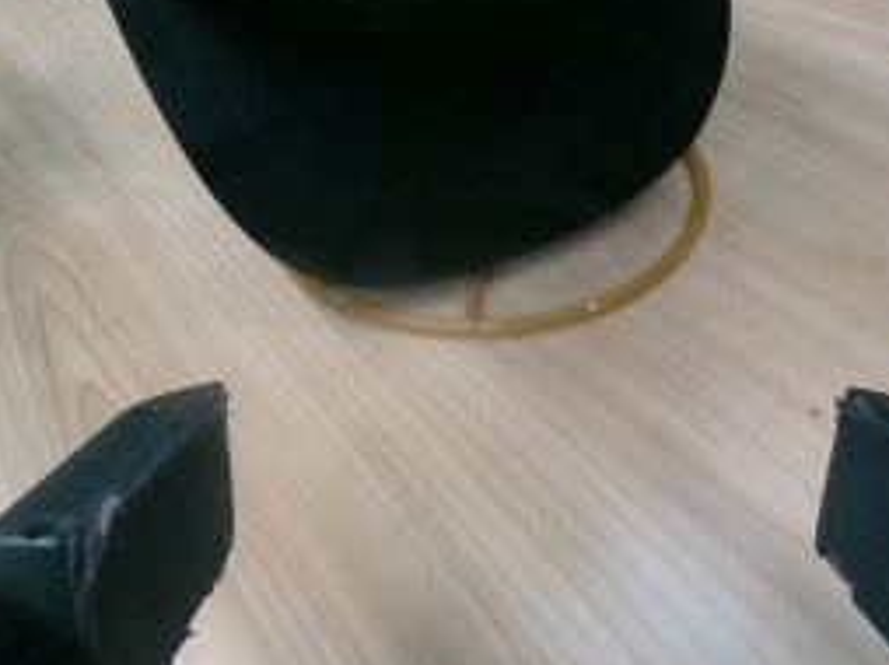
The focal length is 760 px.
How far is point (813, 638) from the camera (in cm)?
16.8
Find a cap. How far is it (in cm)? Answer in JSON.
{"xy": [428, 96], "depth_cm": 21.2}
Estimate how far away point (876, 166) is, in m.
0.276
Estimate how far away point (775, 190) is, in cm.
27.0
